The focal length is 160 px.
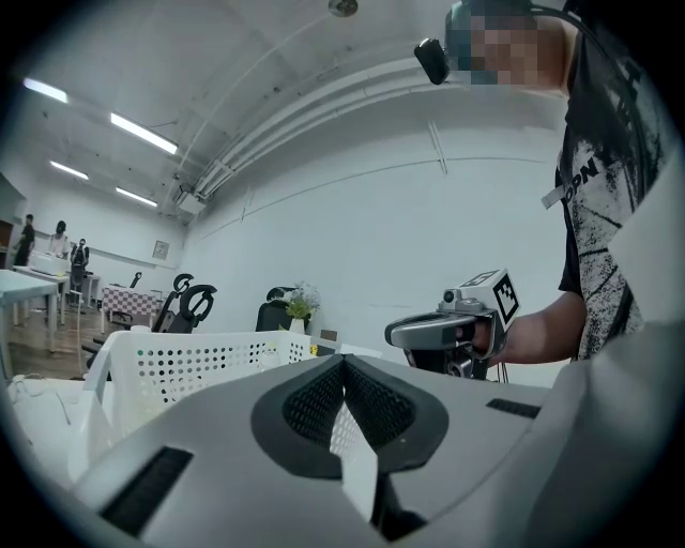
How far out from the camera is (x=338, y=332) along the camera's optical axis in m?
1.12

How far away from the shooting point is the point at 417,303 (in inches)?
36.50

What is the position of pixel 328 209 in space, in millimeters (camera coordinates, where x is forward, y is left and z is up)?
(1370, 125, 582)

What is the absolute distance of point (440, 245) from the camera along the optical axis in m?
0.92

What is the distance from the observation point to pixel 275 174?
1923 mm

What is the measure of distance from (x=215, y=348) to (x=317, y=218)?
4.383 feet

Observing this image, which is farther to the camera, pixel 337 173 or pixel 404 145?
pixel 337 173

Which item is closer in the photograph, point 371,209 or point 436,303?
point 436,303

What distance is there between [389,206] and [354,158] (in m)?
0.68

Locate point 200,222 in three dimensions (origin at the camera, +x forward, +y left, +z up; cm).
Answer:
(338.2, 376.8, 140.7)

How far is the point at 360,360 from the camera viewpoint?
9.8cm

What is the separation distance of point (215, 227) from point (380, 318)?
134.89 inches

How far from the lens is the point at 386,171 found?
116.8cm

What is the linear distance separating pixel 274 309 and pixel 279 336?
98.3 centimetres

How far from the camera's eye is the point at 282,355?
36.4 cm

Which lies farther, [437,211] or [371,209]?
[371,209]

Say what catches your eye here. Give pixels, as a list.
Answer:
- basket [183, 364]

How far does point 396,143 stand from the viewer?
1.17 meters
